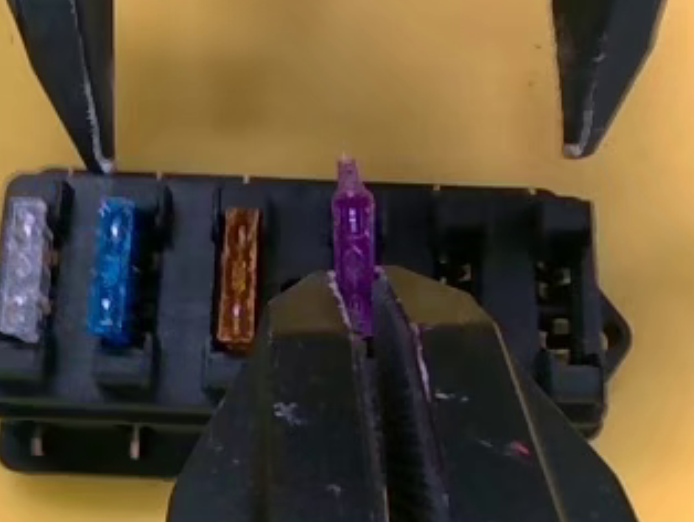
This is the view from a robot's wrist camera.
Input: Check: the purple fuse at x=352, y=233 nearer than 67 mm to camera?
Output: Nope
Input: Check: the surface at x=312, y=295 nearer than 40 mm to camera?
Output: Nope
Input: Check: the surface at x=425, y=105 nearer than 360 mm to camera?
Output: Yep
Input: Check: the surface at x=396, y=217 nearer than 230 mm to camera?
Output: Yep
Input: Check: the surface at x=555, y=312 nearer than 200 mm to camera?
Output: Yep
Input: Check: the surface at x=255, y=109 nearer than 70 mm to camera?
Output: Nope
